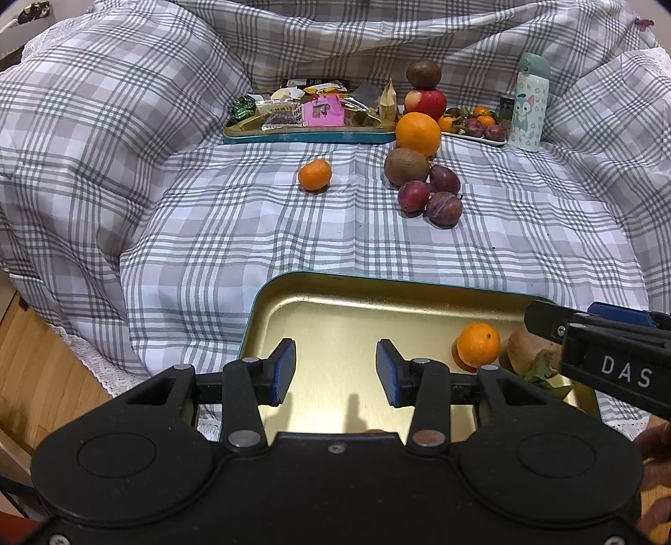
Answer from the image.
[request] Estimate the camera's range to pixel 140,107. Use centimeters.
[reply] 32.7
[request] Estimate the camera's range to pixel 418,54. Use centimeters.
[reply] 49.3
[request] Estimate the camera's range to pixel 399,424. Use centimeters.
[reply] 22.3
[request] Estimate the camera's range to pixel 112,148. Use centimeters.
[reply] 30.2
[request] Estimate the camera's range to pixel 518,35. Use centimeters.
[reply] 37.9
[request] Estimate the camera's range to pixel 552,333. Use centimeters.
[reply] 13.0
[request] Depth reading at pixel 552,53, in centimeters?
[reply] 38.1
